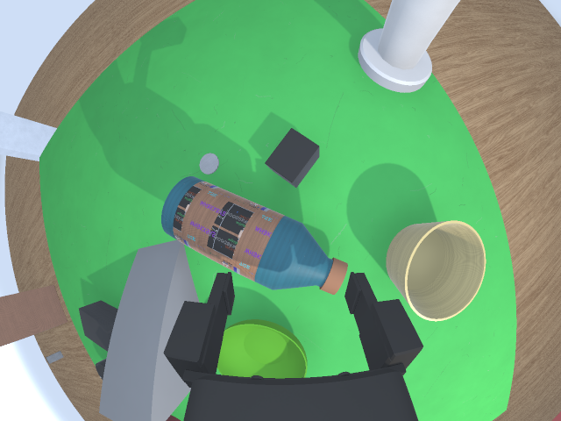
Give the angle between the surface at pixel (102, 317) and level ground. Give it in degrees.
89
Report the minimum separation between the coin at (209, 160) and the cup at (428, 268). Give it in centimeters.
19.8
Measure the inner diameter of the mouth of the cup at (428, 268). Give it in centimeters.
7.8
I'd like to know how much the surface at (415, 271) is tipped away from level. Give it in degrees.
0
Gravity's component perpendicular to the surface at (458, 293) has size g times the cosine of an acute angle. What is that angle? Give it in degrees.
86
